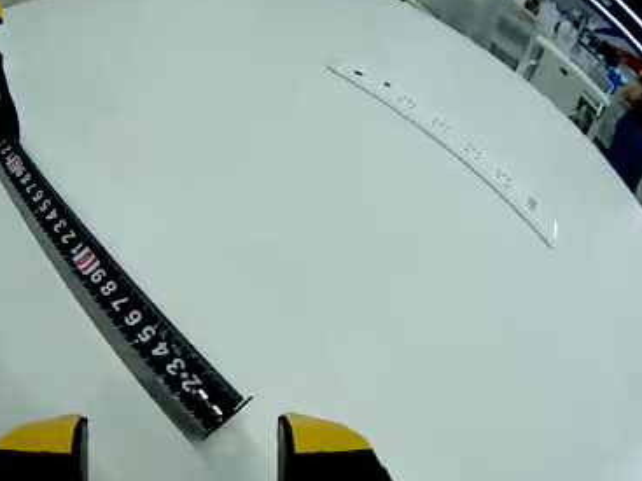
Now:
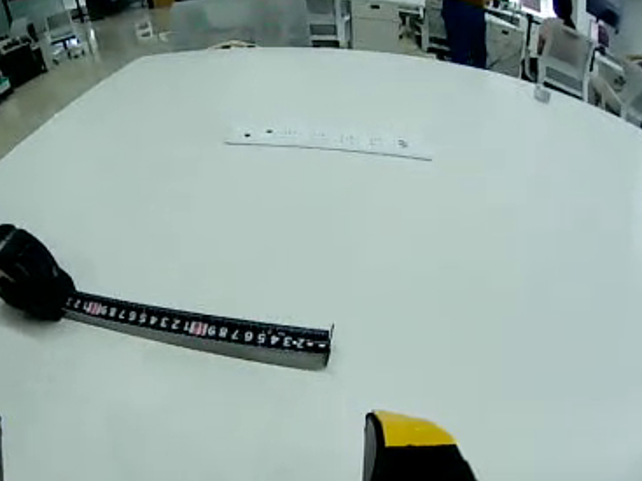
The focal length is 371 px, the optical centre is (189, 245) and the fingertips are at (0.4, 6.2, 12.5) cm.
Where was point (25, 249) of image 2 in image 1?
out of view
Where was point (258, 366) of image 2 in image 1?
[118, 365]
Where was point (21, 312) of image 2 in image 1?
out of view
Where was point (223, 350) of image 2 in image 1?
[93, 311]
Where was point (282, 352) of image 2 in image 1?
[156, 375]
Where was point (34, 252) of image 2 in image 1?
out of view
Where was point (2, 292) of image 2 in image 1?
out of view
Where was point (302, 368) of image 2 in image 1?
[171, 418]
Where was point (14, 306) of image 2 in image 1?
out of view
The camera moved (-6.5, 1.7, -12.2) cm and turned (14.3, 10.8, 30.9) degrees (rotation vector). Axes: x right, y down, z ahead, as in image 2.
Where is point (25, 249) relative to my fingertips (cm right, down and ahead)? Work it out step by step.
Same point in image 1: out of view, so can't triangulate
Depth by eye ≈ 30.0 cm
Right of the camera ≈ -14.2 cm
Down from the camera ≈ 0.3 cm
From the fingertips = (right, down, depth) - fingertips = (-14.2, 0.3, 30.0) - (0.4, 6.2, 12.5) = (-14.6, -5.9, 17.5) cm
Between the fingers? no
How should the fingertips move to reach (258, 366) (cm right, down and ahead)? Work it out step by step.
Same point in image 1: (118, 365)
Lens distortion: small
Corrected for the turn = (118, 365) rotated by (-14.3, -10.8, -30.9) degrees = (144, 527)
Shift in y = 527 - 366 = 161 px
Pixels from centre = 527 - 245 = 282 px
Depth = (focal length * move down - pixels from centre * move ahead) / shift = (371 * 1.7 - 282 * (-12.2)) / 161 = (630.7 - (-3440.4)) / 161 = 4071.1 / 161 = 25.3 cm
Right of the camera ≈ 4.9 cm
Down from the camera ≈ 8.7 cm
From the fingertips = (right, down, depth) - fingertips = (4.9, 8.7, 25.3) - (0.4, 6.2, 12.5) = (4.5, 2.5, 12.8) cm
Between the fingers? no
